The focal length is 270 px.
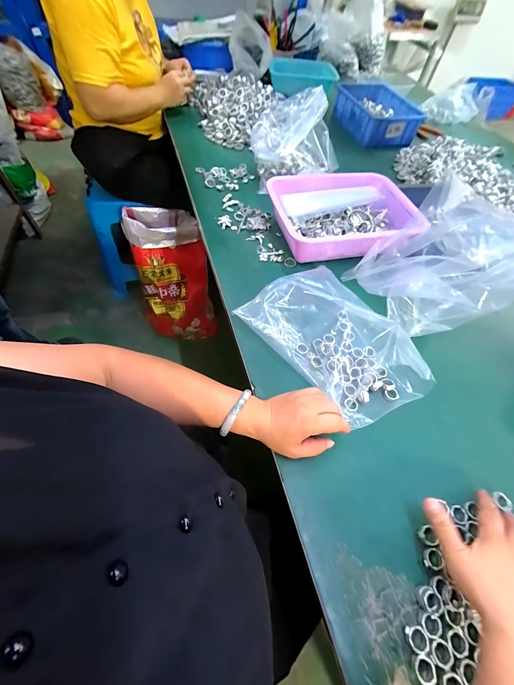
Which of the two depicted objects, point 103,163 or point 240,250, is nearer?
point 240,250

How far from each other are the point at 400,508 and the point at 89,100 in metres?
1.117

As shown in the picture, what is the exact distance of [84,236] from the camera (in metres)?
1.425

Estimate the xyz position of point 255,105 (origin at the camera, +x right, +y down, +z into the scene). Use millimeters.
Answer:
(-5, -740, 830)

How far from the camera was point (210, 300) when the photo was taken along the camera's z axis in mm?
1183

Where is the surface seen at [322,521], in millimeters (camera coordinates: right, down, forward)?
(80, 217, 322)

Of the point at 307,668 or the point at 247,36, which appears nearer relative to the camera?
the point at 307,668

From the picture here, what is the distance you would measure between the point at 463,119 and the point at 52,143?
256.3 cm

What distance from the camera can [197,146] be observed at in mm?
789

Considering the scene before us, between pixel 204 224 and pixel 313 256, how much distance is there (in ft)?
0.870

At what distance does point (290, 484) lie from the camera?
0.335 m

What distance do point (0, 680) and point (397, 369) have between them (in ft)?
1.526

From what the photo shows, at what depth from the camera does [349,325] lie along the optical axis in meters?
0.462

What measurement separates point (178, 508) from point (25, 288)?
1.698 m

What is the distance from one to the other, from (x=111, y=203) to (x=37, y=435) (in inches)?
44.05

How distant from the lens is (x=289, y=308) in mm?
480

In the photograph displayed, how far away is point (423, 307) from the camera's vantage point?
501mm

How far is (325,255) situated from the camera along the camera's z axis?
543 millimetres

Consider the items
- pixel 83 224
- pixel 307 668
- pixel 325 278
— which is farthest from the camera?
pixel 83 224

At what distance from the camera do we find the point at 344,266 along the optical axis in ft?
1.859

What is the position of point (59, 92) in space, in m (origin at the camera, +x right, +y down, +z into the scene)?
(-1.334, -1.682, 1.790)

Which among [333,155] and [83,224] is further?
[83,224]

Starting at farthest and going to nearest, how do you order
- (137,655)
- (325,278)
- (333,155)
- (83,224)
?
1. (83,224)
2. (333,155)
3. (325,278)
4. (137,655)
